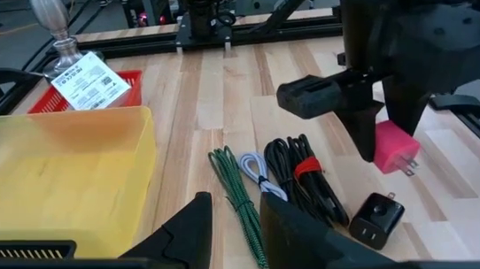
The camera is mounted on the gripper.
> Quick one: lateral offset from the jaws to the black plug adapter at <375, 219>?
Right by 13.6 cm
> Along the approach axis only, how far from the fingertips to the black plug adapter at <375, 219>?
Approx. 12.4 cm
